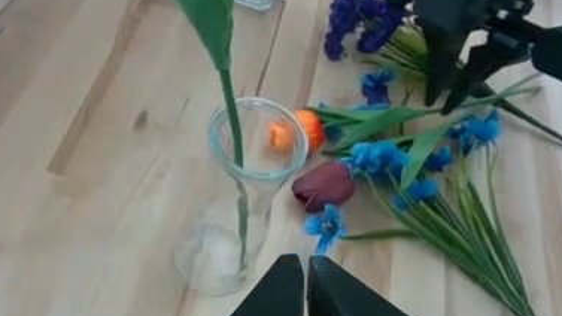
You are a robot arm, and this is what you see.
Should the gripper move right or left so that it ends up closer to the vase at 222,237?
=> left
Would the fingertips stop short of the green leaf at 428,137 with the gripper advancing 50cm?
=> no
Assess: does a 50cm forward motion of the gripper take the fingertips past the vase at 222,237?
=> yes
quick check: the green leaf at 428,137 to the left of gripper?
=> no
